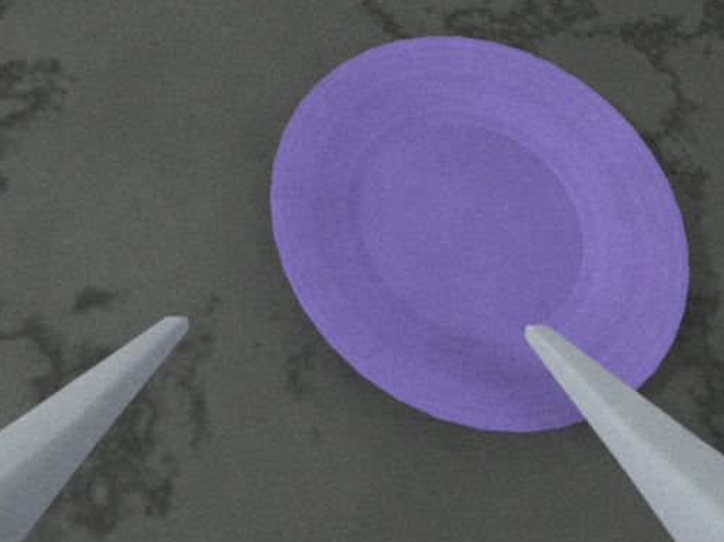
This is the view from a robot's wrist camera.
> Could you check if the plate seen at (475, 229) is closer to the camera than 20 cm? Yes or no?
No
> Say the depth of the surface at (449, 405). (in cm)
23.5 cm
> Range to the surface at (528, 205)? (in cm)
29.6 cm
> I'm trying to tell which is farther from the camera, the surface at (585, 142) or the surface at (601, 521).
The surface at (585, 142)
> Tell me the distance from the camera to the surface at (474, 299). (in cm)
27.1 cm
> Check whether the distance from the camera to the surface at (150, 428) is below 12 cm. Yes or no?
No
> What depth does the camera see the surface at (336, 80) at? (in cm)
28.0 cm
